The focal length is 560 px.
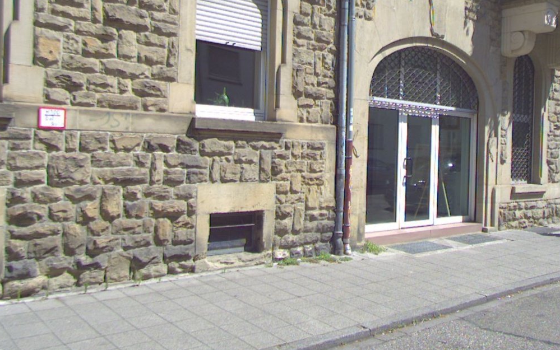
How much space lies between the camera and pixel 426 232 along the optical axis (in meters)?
9.58

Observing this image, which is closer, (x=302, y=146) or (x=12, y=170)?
(x=12, y=170)

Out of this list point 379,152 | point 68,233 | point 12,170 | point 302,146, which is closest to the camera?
point 12,170

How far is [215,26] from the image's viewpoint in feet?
22.8

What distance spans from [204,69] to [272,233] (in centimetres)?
455

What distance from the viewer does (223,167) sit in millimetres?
6775

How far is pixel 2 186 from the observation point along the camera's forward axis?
17.4 ft

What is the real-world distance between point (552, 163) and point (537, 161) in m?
0.43

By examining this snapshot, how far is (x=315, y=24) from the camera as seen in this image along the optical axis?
7702 mm

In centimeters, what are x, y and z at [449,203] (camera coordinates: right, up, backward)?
(365, -59, -1182)

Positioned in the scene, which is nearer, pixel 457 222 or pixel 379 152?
pixel 457 222

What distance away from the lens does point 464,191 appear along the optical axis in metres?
11.1

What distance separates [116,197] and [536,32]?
9.58m

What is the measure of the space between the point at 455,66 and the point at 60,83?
285 inches

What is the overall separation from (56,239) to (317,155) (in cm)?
356

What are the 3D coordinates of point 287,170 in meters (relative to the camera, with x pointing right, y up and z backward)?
(0.11, 0.06, -7.42)

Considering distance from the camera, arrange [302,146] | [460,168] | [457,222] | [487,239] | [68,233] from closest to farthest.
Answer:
[68,233]
[302,146]
[487,239]
[457,222]
[460,168]

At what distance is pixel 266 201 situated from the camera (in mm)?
7201

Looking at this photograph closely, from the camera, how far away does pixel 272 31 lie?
7425 mm

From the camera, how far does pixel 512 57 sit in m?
11.1

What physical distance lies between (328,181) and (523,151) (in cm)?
622

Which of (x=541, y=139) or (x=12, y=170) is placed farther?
(x=541, y=139)

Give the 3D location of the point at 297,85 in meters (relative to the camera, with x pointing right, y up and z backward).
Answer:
(0.24, 1.17, -7.50)
